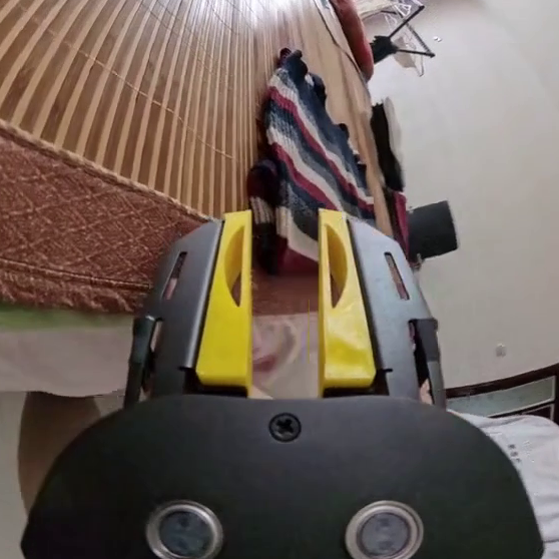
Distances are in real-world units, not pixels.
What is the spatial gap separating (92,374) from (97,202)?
0.120 meters

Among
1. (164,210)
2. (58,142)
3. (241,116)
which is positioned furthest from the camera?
(241,116)

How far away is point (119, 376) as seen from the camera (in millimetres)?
198

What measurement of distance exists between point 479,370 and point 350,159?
376.5 centimetres

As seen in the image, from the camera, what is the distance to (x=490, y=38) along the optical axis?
2.762 metres

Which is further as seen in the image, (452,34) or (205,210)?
(452,34)

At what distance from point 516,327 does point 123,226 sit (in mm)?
4199

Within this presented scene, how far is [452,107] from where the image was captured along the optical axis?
3.283 m

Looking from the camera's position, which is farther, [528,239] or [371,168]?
[528,239]

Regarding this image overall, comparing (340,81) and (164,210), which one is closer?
(164,210)

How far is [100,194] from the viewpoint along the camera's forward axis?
14.3 cm

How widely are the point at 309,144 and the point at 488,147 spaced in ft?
13.894

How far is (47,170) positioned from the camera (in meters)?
0.111

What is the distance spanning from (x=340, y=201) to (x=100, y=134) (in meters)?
0.488

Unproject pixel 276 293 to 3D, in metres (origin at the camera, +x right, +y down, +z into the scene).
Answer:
(-0.003, 0.016, 0.335)

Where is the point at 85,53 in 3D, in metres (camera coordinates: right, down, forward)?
(-0.134, -0.141, 0.120)

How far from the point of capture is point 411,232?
3.085 meters

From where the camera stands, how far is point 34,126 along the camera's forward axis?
0.101m

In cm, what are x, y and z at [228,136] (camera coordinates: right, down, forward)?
(-5.5, -15.1, 27.2)

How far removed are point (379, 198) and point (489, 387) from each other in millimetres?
3372

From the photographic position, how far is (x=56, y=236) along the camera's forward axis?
0.391ft

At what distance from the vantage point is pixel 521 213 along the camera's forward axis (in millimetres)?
2866

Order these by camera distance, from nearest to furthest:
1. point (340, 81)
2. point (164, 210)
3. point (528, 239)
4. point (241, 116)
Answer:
point (164, 210)
point (241, 116)
point (340, 81)
point (528, 239)
